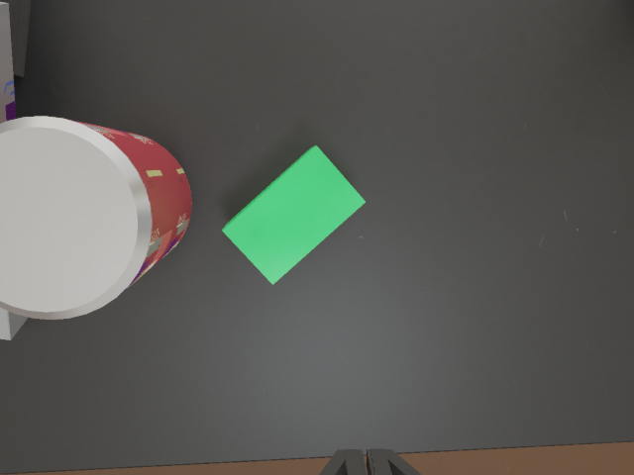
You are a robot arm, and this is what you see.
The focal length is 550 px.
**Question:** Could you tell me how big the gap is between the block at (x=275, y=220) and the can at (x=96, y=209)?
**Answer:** 0.8 in

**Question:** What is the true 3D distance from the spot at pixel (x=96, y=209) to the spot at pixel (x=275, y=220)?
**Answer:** 4.0 in

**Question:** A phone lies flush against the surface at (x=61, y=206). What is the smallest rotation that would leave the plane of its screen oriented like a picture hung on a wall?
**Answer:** 90°

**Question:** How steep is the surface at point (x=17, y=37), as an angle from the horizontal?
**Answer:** 90°

